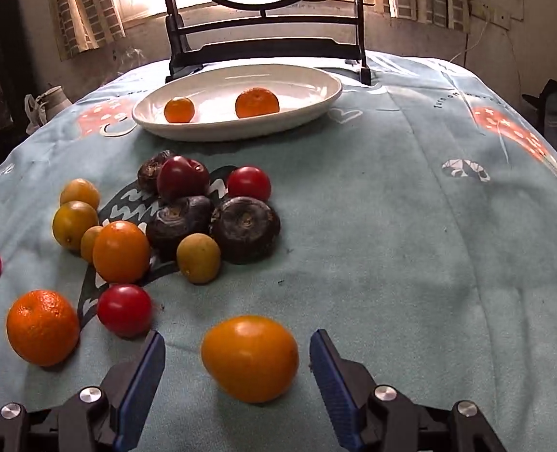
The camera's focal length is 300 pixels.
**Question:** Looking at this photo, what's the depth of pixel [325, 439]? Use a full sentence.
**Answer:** In this image, the depth of pixel [325, 439] is roughly 100 mm.

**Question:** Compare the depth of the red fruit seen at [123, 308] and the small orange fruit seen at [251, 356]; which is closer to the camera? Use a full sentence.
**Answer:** Checking the red fruit seen at [123, 308] against the small orange fruit seen at [251, 356], the one with less depth is the small orange fruit.

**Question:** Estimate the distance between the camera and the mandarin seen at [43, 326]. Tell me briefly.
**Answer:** The mandarin seen at [43, 326] sits 111 mm from the camera.

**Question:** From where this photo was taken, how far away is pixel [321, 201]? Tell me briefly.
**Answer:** The depth of pixel [321, 201] is 210 mm.

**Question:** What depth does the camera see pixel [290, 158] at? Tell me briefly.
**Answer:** The distance from the camera to pixel [290, 158] is 256 mm.

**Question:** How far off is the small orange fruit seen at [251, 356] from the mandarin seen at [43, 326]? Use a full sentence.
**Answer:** The vector from the mandarin seen at [43, 326] to the small orange fruit seen at [251, 356] has a length of 111 mm.

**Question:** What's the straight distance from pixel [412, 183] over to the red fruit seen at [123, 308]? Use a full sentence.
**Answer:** The distance from pixel [412, 183] to the red fruit seen at [123, 308] is 217 mm.

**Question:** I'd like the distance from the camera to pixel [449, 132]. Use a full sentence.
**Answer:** As far as I can tell, pixel [449, 132] is 279 mm from the camera.

